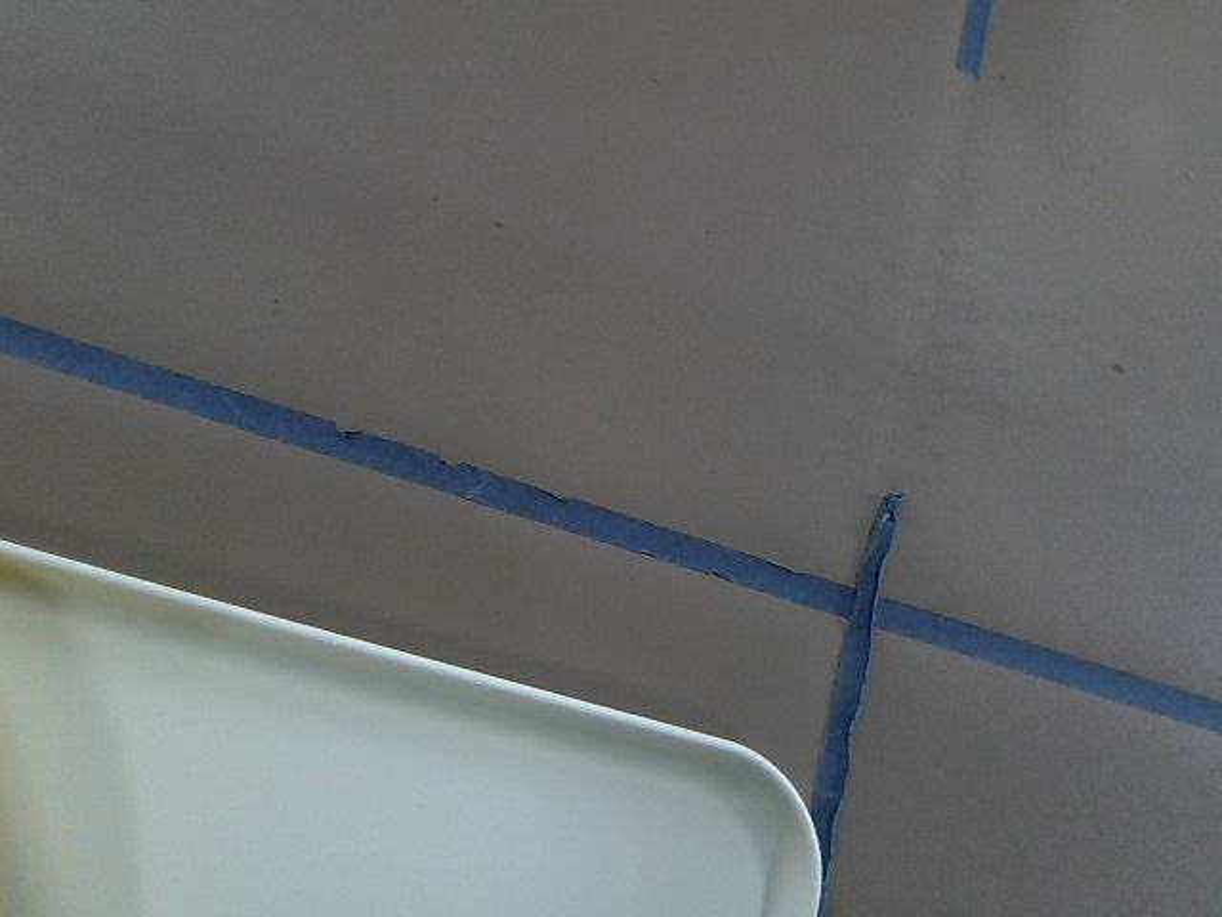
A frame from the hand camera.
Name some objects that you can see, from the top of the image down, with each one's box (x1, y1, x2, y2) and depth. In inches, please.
1. blue tape strip: [0, 315, 1222, 734], 9.6 in
2. blue tape strip: [811, 495, 901, 911], 10.7 in
3. white plastic tray: [0, 543, 819, 917], 8.9 in

